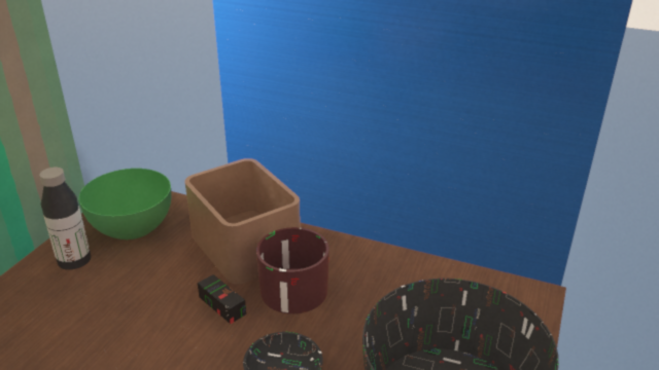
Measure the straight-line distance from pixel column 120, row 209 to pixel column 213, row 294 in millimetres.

293 millimetres

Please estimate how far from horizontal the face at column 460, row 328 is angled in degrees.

79°

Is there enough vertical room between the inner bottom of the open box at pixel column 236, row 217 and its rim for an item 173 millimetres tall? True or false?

false

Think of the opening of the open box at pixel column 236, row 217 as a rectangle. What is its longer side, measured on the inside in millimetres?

142 millimetres

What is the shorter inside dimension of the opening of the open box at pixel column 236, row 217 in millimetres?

106 millimetres

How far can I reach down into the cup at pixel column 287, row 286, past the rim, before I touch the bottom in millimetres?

69 millimetres

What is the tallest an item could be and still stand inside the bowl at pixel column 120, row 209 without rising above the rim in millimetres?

63 millimetres

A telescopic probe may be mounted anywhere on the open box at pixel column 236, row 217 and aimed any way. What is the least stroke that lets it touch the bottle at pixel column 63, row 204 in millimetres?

149 millimetres

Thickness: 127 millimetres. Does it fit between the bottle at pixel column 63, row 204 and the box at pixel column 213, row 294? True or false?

true

